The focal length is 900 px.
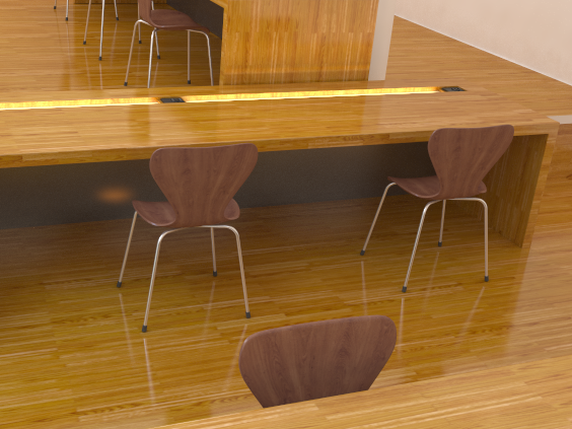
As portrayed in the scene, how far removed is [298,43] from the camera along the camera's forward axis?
13.9ft

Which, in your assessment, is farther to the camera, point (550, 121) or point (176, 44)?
point (176, 44)

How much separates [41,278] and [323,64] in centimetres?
170

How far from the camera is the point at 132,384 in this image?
114 inches

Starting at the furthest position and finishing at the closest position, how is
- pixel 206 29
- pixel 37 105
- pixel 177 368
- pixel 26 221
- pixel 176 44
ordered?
pixel 176 44, pixel 206 29, pixel 26 221, pixel 37 105, pixel 177 368

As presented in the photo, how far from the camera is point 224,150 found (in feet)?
10.1

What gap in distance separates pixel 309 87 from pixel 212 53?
1655 mm

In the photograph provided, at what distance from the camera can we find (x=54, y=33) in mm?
5846

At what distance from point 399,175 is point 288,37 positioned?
98 cm

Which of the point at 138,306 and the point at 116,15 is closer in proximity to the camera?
the point at 138,306

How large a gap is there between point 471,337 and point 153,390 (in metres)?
1.26

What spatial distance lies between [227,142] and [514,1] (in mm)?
3462

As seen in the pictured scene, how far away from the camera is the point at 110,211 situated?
411cm

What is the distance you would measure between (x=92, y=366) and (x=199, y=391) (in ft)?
1.26

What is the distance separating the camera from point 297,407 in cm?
184

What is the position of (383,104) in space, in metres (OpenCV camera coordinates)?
(0.43, -0.48, 4.06)

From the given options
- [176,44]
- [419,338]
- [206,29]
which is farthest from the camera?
[176,44]

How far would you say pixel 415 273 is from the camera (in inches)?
153

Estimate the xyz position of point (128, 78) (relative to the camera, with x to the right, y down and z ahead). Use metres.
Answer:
(-0.87, -0.75, 4.99)

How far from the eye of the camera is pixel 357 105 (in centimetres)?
401

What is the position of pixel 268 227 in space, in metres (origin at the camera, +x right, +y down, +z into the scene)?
(-0.08, 0.06, 4.21)

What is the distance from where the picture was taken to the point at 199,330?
129 inches

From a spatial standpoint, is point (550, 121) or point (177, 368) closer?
point (177, 368)
